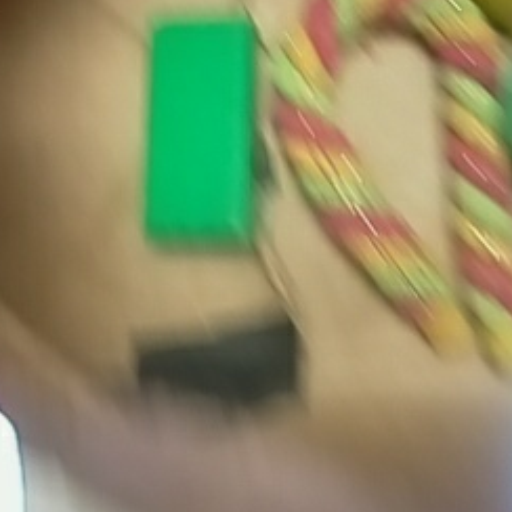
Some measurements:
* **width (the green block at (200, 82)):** 2.9 cm
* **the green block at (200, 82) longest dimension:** 6.3 cm
